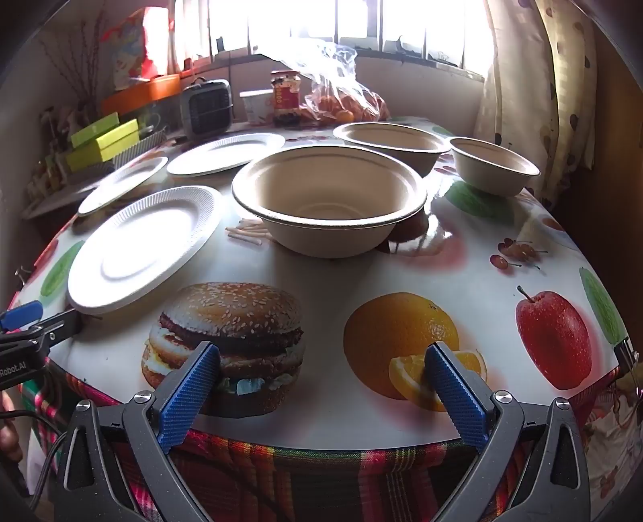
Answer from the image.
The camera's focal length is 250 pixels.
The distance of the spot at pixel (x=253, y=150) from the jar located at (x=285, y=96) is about 23.2 cm.
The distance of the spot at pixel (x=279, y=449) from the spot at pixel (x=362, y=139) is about 31.6 cm.
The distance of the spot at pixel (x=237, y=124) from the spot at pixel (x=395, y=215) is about 63.1 cm.
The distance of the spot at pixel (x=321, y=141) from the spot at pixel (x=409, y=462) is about 42.0 cm.
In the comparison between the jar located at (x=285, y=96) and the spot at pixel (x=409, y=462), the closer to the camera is the spot at pixel (x=409, y=462).
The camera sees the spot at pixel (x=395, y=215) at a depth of 12.0 cm.
